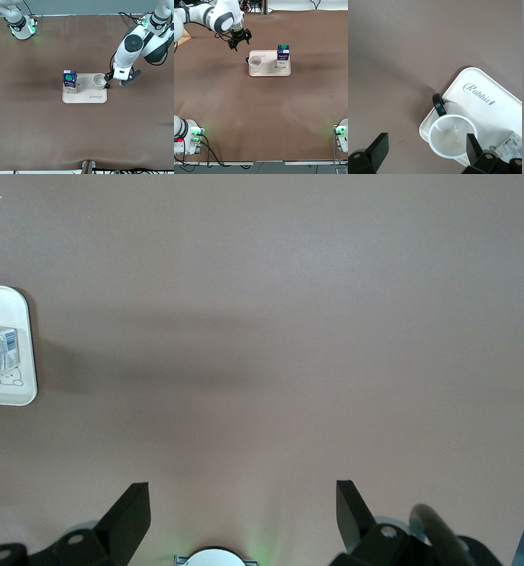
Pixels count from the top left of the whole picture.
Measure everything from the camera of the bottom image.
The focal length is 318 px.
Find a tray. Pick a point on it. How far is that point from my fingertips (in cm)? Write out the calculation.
Where the fingertips would meet: at (243, 486), depth ≈ 16.4 cm
Tray: at (19, 387), depth ≈ 58.9 cm
Forward = object depth - fingertip depth = 58.9 - 16.4 = 42.5 cm
Right of the fingertips ≈ -44.7 cm
Down from the fingertips ≈ -3.1 cm
Distance = sqrt(forward^2 + right^2 + down^2) = sqrt(42.5^2 + (-44.7)^2 + (-3.1)^2) = 61.8 cm
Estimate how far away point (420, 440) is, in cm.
63.4
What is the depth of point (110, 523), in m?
0.114
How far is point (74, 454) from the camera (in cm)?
63.7
